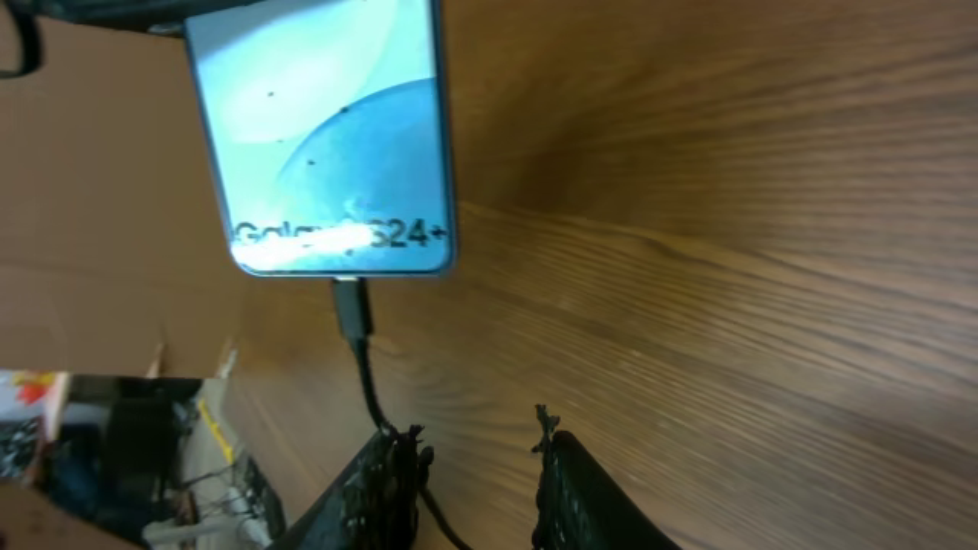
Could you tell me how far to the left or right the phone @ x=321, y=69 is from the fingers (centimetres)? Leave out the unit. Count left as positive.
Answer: 4.5
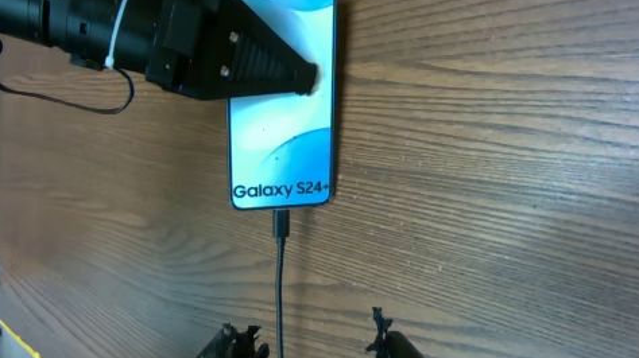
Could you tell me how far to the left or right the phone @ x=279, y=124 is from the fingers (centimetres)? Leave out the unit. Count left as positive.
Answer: 2.9
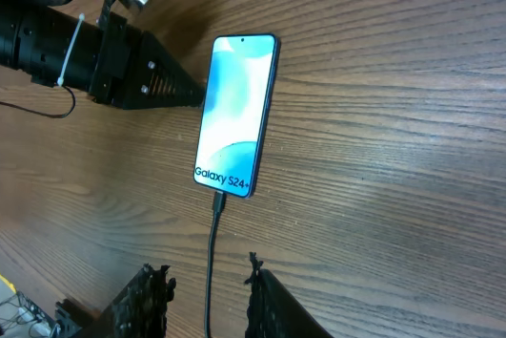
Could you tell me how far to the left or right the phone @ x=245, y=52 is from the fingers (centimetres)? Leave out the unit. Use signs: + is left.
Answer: -3.1
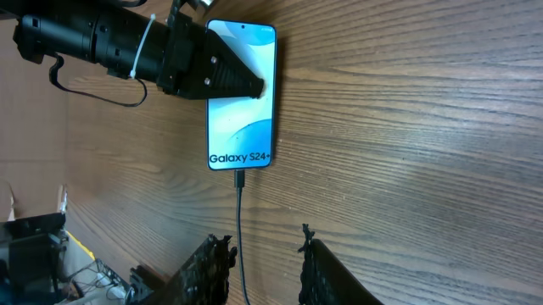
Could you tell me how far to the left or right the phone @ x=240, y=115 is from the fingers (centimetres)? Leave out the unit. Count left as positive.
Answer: 3.3
